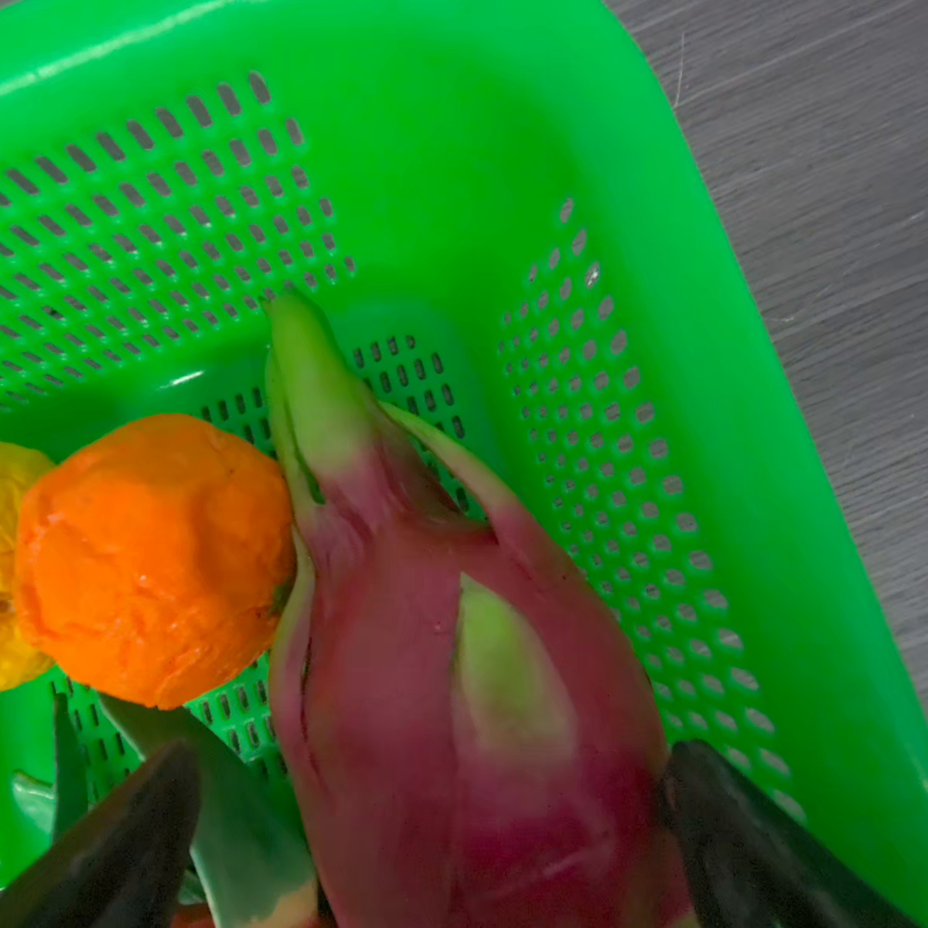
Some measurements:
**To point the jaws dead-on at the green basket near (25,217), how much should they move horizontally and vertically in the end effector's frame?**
Move 10.2 cm to the left and 8.2 cm up.

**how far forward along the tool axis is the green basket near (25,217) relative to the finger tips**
About 7.1 cm.

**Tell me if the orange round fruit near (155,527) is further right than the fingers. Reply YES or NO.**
NO

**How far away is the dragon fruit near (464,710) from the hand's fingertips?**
That's about 1.3 cm.

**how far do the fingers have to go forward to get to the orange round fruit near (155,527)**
4.1 cm from the fingertips.

